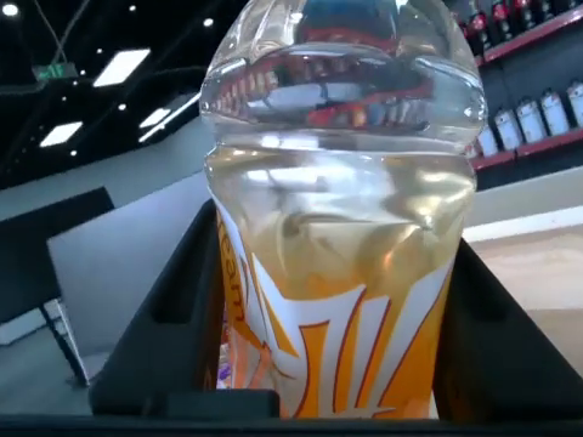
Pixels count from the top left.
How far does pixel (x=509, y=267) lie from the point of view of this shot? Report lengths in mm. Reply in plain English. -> Its depth is about 554 mm.
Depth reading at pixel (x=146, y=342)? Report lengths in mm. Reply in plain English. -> It's about 75 mm away.
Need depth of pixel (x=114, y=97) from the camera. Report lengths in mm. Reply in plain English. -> 4104 mm or so.
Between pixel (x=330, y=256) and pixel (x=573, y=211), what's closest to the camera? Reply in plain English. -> I'd say pixel (x=330, y=256).
